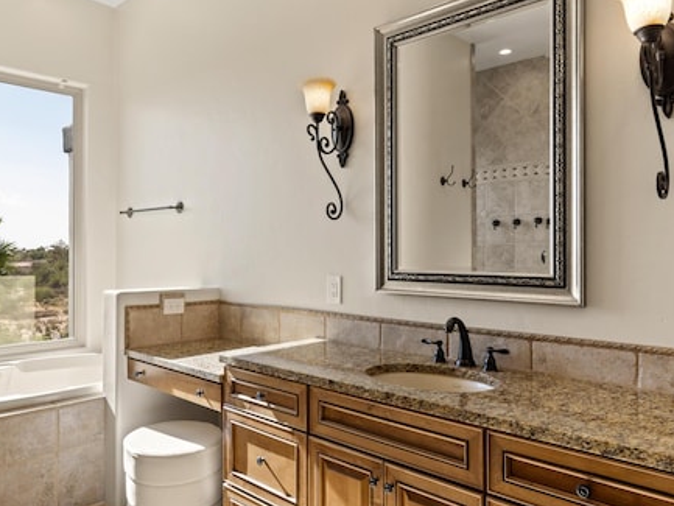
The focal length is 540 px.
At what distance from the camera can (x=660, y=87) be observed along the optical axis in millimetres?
1543

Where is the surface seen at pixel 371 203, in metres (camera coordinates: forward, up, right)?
(2.25, 0.21, 0.14)

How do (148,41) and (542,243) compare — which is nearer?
(542,243)

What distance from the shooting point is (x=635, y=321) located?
5.40 feet

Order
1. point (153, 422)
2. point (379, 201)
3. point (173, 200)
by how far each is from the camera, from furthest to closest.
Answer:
1. point (173, 200)
2. point (153, 422)
3. point (379, 201)

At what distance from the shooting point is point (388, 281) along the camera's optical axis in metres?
2.18

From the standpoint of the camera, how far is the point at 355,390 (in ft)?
5.22

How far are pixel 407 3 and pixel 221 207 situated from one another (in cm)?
138

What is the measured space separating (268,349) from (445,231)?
819 mm

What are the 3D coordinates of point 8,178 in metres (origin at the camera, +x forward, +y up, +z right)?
(3.29, 0.48, -2.11)

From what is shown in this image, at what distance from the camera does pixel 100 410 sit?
266cm

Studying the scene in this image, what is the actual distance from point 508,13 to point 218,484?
2141 millimetres

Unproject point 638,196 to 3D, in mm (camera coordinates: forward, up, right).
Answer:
(1636, 160, 851)

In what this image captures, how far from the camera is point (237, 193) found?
2.80m

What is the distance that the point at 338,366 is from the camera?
1.85 metres

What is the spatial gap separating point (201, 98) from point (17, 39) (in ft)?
4.40

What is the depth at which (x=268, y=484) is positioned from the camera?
1.87 m

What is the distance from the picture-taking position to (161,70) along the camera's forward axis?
331cm

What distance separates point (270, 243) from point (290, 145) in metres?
0.48

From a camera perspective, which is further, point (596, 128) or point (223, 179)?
point (223, 179)

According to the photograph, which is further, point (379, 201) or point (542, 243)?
point (379, 201)

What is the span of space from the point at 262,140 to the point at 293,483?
63.0 inches

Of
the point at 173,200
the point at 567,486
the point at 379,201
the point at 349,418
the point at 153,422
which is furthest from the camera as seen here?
the point at 173,200
